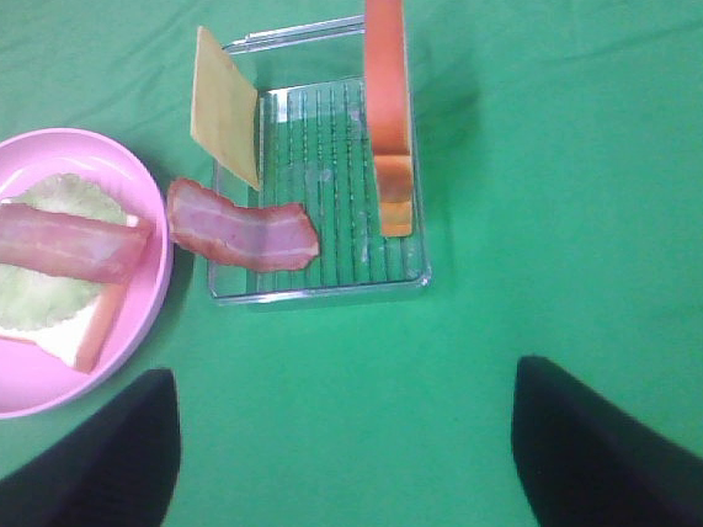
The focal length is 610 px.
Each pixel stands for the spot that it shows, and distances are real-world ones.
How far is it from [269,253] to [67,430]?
176mm

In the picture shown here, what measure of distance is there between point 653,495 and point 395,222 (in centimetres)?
32.2

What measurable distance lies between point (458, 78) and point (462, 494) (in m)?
0.280

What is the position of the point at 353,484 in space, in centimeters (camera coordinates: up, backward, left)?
(-12.9, -36.4, -0.1)

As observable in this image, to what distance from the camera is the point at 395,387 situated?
37.9 cm

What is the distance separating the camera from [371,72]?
304mm

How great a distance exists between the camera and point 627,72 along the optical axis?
0.423 m

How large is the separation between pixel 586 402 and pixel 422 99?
37.4cm

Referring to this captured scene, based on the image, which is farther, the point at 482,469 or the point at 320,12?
the point at 320,12

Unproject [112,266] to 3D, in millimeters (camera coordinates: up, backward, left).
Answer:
(-2, -406, 158)

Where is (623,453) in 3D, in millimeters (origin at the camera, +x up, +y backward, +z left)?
(-25, -84, -36)

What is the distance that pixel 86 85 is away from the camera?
50.8 centimetres

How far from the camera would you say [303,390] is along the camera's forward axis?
0.388 m

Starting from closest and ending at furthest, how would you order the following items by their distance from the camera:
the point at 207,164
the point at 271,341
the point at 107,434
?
1. the point at 107,434
2. the point at 271,341
3. the point at 207,164

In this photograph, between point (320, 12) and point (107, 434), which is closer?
point (107, 434)

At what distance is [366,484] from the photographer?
363 mm

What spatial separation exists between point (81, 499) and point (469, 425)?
310 mm

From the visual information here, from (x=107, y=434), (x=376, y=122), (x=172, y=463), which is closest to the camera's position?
(x=107, y=434)

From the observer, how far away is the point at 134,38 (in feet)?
1.693

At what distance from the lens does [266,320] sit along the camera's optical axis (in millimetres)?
408

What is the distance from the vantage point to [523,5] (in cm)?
45.7

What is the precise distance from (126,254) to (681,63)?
39.2cm

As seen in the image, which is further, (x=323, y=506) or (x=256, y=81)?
(x=256, y=81)
